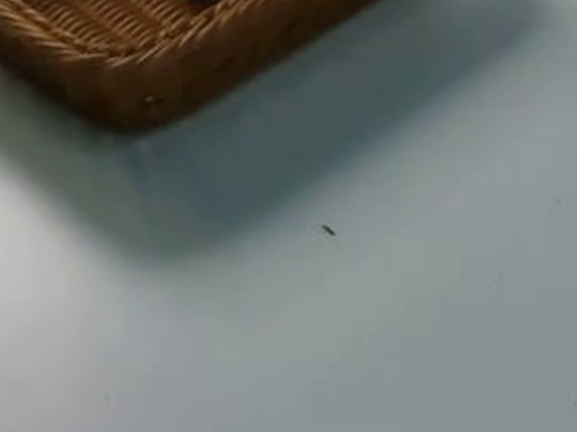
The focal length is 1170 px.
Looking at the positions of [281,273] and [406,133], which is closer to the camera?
[281,273]

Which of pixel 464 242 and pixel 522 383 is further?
pixel 464 242

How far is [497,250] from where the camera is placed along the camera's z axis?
546 millimetres

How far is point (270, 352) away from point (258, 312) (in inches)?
0.94

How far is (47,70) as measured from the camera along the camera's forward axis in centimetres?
58.5

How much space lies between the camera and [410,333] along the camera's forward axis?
0.51m

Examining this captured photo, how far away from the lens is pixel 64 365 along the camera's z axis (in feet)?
1.60

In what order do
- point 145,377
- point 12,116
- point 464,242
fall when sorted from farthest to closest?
point 12,116
point 464,242
point 145,377

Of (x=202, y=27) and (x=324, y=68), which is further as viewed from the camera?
(x=324, y=68)

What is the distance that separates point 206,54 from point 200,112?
0.04 metres

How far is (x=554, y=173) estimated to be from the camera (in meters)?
0.59

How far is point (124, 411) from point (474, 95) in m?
0.27

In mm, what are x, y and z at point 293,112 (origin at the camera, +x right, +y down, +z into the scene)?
(2, -54, 615)

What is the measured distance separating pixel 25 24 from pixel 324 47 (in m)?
0.18

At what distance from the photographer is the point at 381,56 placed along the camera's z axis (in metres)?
0.65

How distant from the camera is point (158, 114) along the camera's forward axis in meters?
0.60

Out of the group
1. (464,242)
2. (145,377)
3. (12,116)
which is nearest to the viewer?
(145,377)

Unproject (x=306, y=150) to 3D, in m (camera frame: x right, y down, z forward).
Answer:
(0.009, -0.033, 0.592)

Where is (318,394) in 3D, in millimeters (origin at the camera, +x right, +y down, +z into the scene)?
(12, 74, 481)

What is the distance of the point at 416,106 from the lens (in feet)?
2.04

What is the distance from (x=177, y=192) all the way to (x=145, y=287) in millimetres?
64

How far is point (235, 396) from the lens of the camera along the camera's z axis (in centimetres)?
47.9

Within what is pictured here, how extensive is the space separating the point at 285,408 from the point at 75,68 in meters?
0.18
